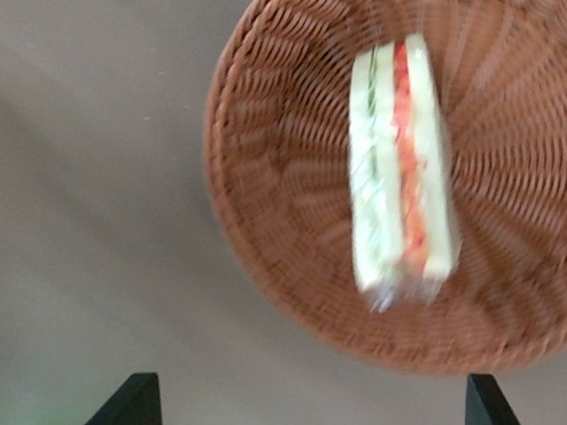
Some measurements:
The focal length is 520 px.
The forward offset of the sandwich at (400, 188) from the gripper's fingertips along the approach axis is 121 mm.
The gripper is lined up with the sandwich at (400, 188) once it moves 36 mm right and 47 mm up.
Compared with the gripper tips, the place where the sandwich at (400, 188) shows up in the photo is higher.
